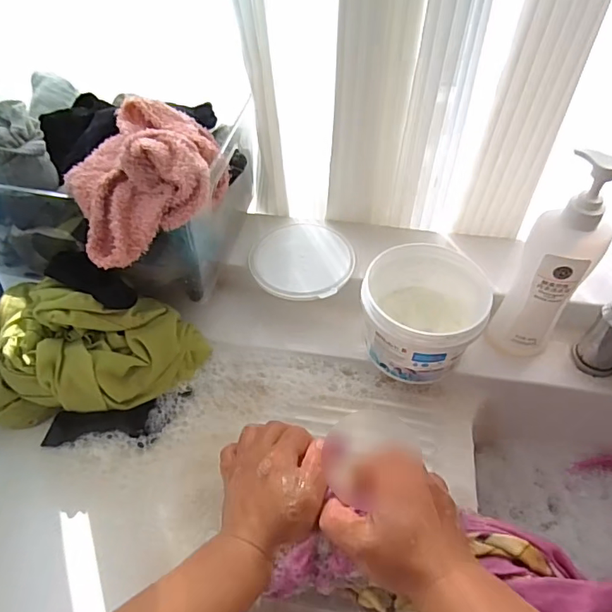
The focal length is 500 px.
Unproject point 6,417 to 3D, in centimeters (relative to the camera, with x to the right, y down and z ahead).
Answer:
(-30.4, 11.3, 50.3)

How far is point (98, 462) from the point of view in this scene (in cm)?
49.3

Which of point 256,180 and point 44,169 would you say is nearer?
point 44,169

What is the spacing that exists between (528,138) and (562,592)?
1.373 feet

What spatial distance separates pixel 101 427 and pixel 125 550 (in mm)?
128

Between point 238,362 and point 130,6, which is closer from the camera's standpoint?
point 238,362

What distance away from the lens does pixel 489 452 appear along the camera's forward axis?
0.61 m

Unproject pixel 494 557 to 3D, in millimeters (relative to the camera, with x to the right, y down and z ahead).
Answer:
(154, 206, 408)

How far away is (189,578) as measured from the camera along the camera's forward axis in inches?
13.42

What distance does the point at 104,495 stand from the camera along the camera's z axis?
477 mm

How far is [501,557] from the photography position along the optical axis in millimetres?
408

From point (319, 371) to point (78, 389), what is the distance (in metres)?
0.25

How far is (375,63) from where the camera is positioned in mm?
463

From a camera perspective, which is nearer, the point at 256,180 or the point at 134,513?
the point at 134,513

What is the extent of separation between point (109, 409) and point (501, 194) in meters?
0.50

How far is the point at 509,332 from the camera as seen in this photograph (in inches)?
21.63

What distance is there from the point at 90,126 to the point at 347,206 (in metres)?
0.31

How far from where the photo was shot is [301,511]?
14.83 inches

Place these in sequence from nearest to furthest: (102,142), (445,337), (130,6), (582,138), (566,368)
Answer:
1. (445,337)
2. (102,142)
3. (566,368)
4. (582,138)
5. (130,6)

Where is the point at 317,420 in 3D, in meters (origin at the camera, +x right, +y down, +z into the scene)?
(0.012, 0.124, 0.540)

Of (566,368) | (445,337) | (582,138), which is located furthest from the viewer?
(582,138)

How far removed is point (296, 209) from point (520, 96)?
0.977 feet

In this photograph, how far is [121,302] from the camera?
1.614 feet
